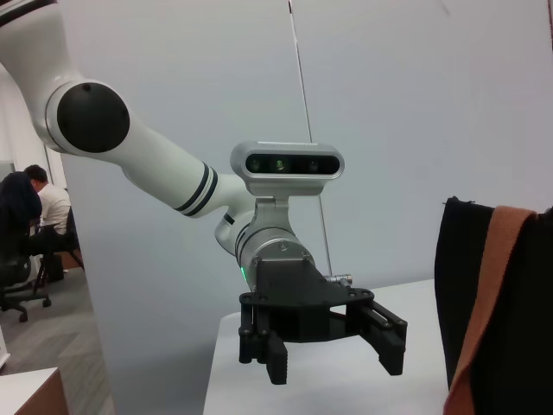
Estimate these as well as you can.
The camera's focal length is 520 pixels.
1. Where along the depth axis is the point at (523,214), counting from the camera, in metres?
About 0.308 metres.
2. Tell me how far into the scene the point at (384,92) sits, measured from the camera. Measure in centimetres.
Roughly 84.6 centimetres.
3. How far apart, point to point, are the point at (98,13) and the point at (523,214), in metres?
It's about 0.717 metres.
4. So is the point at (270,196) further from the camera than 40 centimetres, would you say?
Yes
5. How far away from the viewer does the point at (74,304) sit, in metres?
The point at (74,304) sits about 3.594 metres away.
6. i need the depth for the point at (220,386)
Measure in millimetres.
Roughly 595 millimetres.
